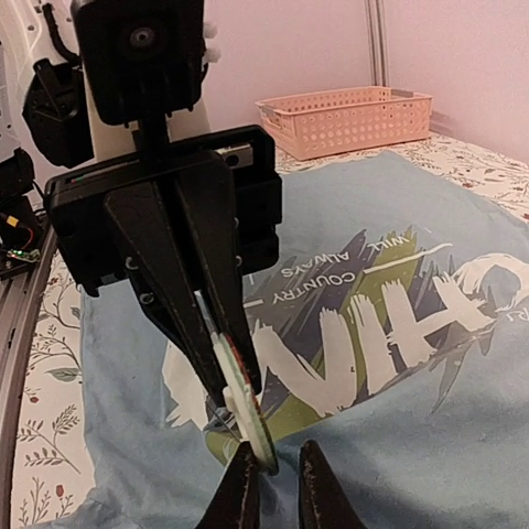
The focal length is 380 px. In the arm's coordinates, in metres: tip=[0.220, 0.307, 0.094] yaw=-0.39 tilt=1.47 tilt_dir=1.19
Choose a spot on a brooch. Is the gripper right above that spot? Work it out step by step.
Brooch: at (246, 406)
Spot straight below the gripper: below the image
Error right in the image: about -0.006 m
Error up in the image: about 0.004 m
Image right, in the arm's axes = (cos(yaw), sin(yaw)) = (cos(-0.39), sin(-0.39)) = (0.925, -0.380)
Image up, in the arm's axes = (-sin(yaw), cos(yaw)) = (0.380, 0.925)
Move = error right * image right + error up * image up = -0.006 * (0.925, -0.380) + 0.004 * (0.380, 0.925) = (-0.004, 0.006) m
Target = tip + move = (0.220, 0.307) + (-0.004, 0.006) = (0.216, 0.313) m
Distance to move = sqrt((-0.004)^2 + 0.006^2) = 0.007 m
Lined up (within 0.02 m)? 0.007 < 0.02, so yes
